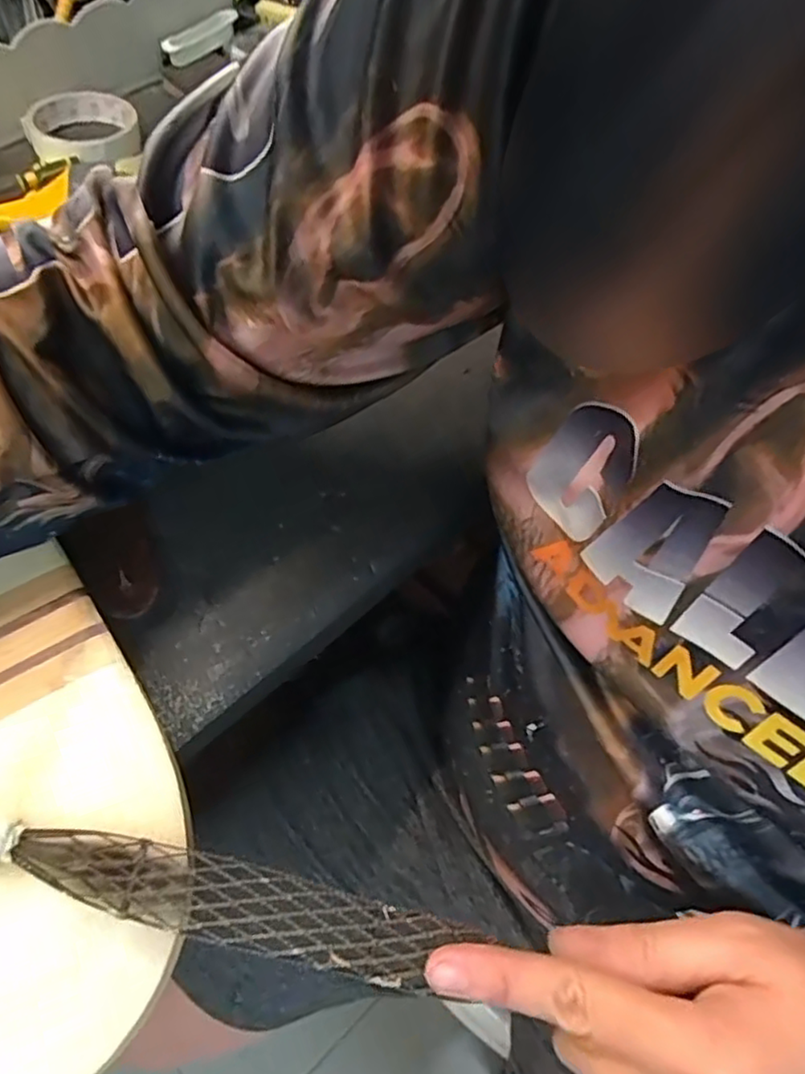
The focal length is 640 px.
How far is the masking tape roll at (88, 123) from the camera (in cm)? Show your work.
Edge pixels: (21, 127), (140, 127)
Real span ≈ 9.3 cm
Apparent span = 140 - 21 = 119 px
Depth = focal length * real span / apparent span = 640 * 9.3 / 119 = 50.0 cm
